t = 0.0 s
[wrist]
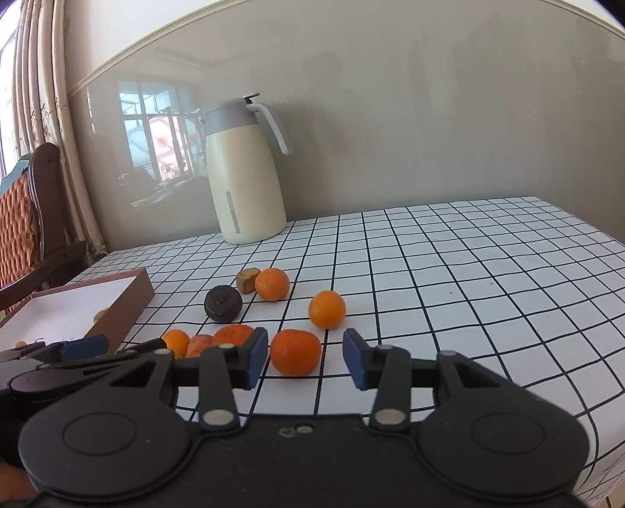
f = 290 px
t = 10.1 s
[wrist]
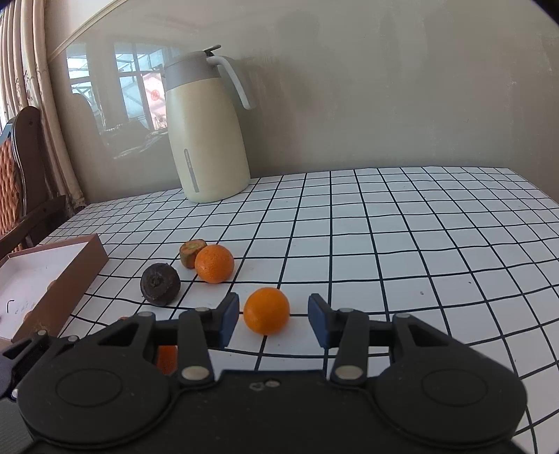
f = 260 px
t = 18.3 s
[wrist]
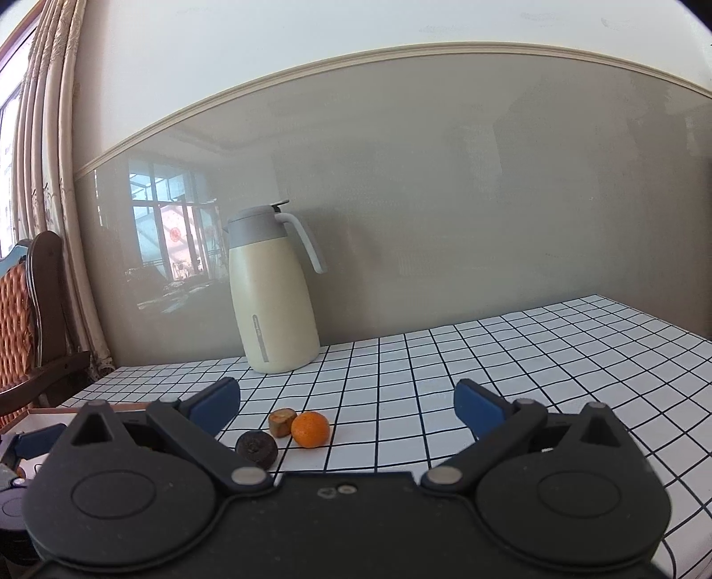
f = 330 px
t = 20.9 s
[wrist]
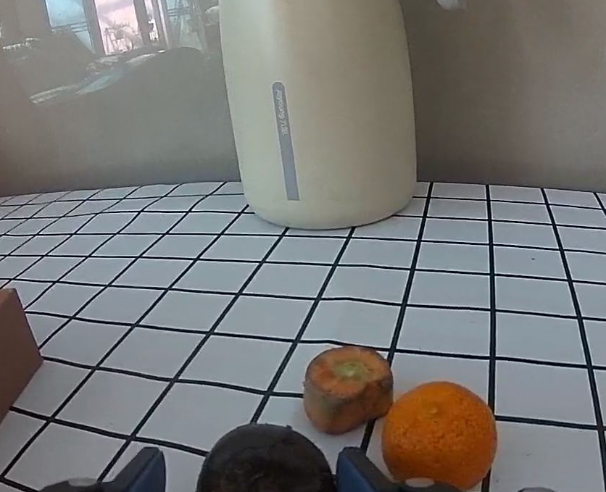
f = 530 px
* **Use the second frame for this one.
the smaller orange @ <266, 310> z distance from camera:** 0.18 m
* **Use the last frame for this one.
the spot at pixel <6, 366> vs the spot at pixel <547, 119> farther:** The spot at pixel <547, 119>
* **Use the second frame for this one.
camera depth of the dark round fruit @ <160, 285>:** 0.23 m
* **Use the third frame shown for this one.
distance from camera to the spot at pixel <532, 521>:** 0.04 m
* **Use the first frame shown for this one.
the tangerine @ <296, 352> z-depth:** 0.21 m
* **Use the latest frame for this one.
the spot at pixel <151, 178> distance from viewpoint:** 0.57 m
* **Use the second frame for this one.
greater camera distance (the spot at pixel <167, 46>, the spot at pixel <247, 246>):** The spot at pixel <167, 46>
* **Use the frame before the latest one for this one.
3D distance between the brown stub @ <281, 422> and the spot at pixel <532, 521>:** 0.33 m
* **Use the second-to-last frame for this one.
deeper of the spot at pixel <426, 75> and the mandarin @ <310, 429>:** The spot at pixel <426, 75>
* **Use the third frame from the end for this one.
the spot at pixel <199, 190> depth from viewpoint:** 0.44 m
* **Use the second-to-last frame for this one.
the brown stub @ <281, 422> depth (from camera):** 0.34 m
